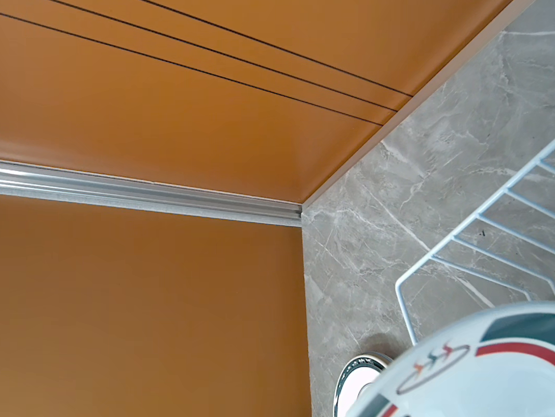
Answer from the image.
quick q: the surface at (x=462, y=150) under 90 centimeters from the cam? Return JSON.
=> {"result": true}
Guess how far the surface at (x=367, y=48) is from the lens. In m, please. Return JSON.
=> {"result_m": 0.450}
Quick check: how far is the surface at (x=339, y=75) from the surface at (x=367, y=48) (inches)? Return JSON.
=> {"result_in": 2.1}
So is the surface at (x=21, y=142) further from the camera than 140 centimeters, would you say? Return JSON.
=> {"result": false}
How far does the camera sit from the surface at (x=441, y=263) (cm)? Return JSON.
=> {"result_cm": 40.2}
